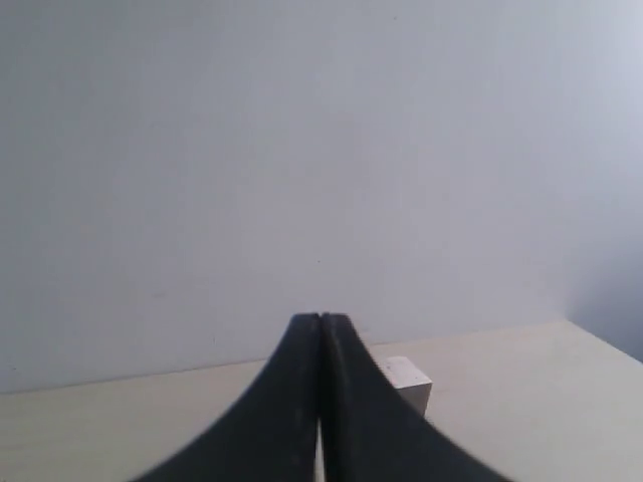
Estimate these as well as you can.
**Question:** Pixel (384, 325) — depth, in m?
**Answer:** 0.879

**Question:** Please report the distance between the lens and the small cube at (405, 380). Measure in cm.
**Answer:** 38.1

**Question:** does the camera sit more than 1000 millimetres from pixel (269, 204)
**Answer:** Nope

